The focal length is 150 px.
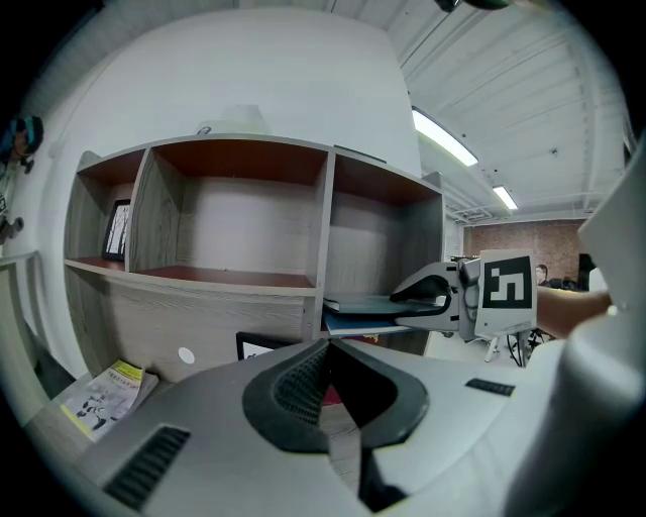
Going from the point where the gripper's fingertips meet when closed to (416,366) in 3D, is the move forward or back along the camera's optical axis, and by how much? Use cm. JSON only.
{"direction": "back", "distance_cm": 5.1}

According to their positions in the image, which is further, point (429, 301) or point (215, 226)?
point (215, 226)

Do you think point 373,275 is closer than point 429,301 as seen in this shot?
No

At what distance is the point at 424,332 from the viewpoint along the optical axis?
0.939 ft

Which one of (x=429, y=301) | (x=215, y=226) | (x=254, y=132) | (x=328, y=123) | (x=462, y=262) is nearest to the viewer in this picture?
(x=462, y=262)

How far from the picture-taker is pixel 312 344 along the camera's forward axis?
98 millimetres

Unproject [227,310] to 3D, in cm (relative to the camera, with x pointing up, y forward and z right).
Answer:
(-10.6, 29.1, -21.2)

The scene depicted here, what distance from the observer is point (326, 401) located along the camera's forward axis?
0.310 meters

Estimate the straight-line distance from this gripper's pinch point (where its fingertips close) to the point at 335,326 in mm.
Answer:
111

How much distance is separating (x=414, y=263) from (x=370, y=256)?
108 mm

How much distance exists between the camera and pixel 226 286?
0.575ft

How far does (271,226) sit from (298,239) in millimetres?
64

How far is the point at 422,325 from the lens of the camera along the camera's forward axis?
0.593 ft

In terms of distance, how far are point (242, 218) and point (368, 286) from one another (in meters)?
0.332

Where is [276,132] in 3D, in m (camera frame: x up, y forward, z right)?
(0.307, 0.290, -0.117)

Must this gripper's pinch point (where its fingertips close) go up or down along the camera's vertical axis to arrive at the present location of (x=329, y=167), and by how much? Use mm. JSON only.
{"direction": "up", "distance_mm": 190}

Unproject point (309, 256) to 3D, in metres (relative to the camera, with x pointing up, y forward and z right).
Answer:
(0.009, 0.284, -0.030)

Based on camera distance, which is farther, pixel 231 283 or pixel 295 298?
pixel 295 298

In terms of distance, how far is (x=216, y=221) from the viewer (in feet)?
0.912

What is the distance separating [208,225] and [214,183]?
3.75 inches

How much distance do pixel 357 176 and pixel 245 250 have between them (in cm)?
26.7

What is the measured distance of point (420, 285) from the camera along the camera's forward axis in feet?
0.703

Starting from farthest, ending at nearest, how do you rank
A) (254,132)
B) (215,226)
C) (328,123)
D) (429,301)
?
(328,123) > (215,226) > (429,301) > (254,132)

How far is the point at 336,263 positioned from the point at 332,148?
229 mm

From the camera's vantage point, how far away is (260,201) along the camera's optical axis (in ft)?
0.981

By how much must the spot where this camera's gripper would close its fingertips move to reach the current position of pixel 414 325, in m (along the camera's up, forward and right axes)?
(-0.037, 0.079, 0.118)

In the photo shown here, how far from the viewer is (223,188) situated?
0.904 feet
